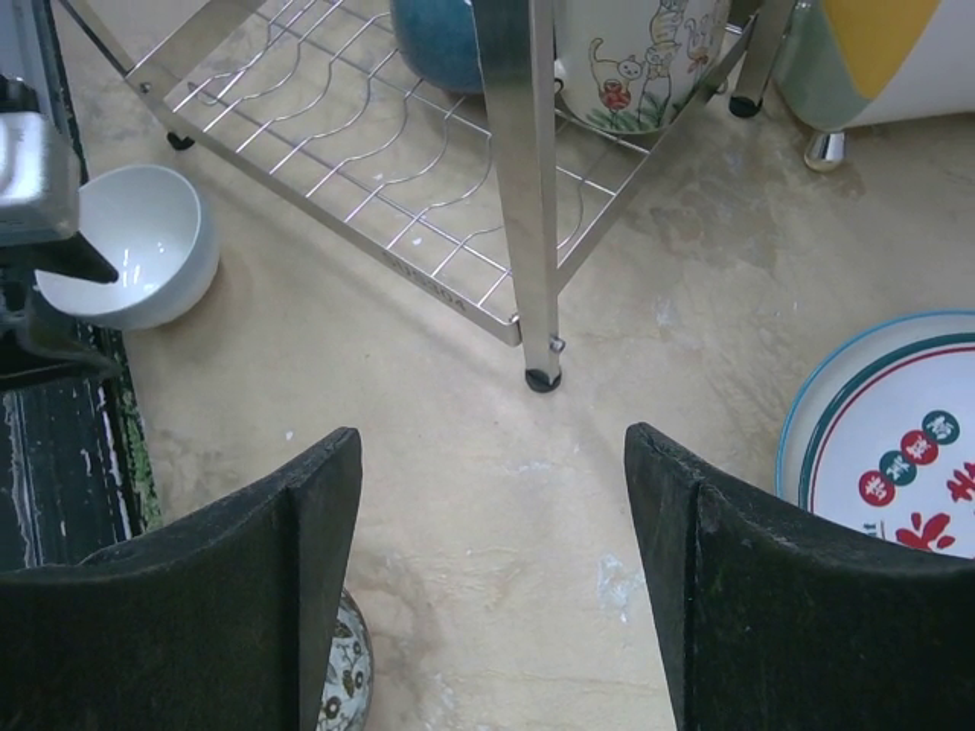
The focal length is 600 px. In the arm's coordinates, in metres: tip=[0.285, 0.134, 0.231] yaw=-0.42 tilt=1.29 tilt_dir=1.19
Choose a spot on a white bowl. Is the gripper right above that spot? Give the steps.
White bowl: pixel (143, 213)
Where the gripper would land: (550, 543)
Error right in the image ≈ -0.291 m
Error up in the image ≈ 0.237 m
Image right, in the arm's axes = (cos(yaw), sin(yaw)) = (cos(-0.42), sin(-0.42)) = (0.913, -0.408)
Image up, in the arm's axes = (-sin(yaw), cos(yaw)) = (0.408, 0.913)
Move = error right * image right + error up * image up = -0.291 * (0.913, -0.408) + 0.237 * (0.408, 0.913) = (-0.169, 0.335) m
New position = tip + move = (0.285, 0.134) + (-0.169, 0.335) = (0.116, 0.469) m
Length of the move = sqrt((-0.169)^2 + 0.335^2) = 0.375 m
Lined up (within 0.02 m)? 0.375 >= 0.02, so no
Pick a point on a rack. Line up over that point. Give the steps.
Rack: pixel (485, 201)
Where the gripper would land: (550, 543)
Error right in the image ≈ -0.040 m
Error up in the image ≈ 0.246 m
Image right, in the arm's axes = (cos(yaw), sin(yaw)) = (cos(-0.42), sin(-0.42)) = (0.913, -0.408)
Image up, in the arm's axes = (-sin(yaw), cos(yaw)) = (0.408, 0.913)
Move = error right * image right + error up * image up = -0.040 * (0.913, -0.408) + 0.246 * (0.408, 0.913) = (0.064, 0.241) m
New position = tip + move = (0.285, 0.134) + (0.064, 0.241) = (0.349, 0.375) m
Length of the move = sqrt(0.064^2 + 0.241^2) = 0.249 m
Lined up already (within 0.02 m)? 0.249 >= 0.02, so no
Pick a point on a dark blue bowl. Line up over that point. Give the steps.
Dark blue bowl: pixel (434, 29)
Where the gripper would land: (550, 543)
Error right in the image ≈ -0.060 m
Error up in the image ≈ 0.325 m
Image right, in the arm's axes = (cos(yaw), sin(yaw)) = (cos(-0.42), sin(-0.42)) = (0.913, -0.408)
Image up, in the arm's axes = (-sin(yaw), cos(yaw)) = (0.408, 0.913)
Move = error right * image right + error up * image up = -0.060 * (0.913, -0.408) + 0.325 * (0.408, 0.913) = (0.078, 0.321) m
New position = tip + move = (0.285, 0.134) + (0.078, 0.321) = (0.363, 0.455) m
Length of the move = sqrt(0.078^2 + 0.321^2) = 0.330 m
Lined up already (within 0.02 m)? 0.330 >= 0.02, so no
